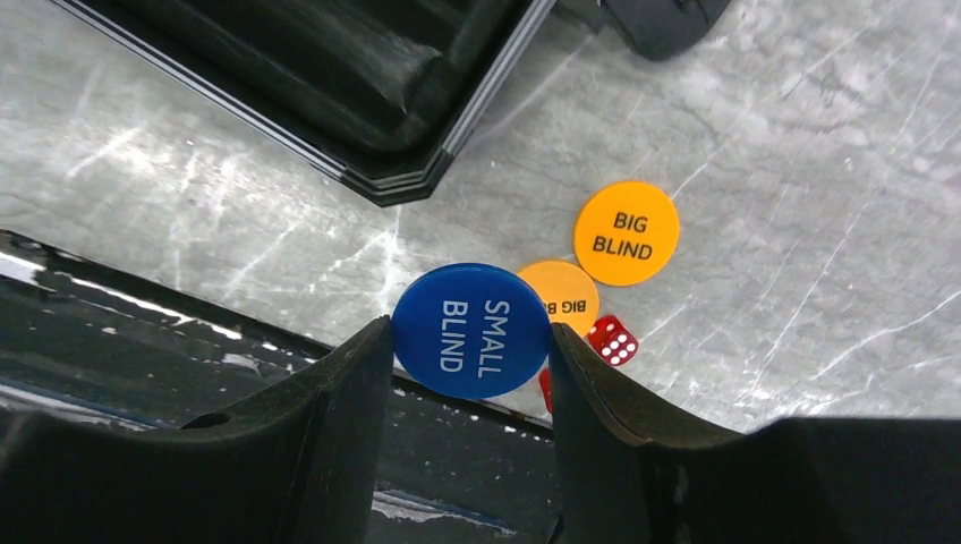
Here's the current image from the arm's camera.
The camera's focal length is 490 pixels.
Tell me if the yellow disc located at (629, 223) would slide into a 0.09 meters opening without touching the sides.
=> Yes.
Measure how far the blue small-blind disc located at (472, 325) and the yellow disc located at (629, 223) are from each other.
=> They're about 0.109 meters apart.
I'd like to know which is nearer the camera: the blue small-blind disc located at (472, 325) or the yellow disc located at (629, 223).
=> The nearer one is the blue small-blind disc.
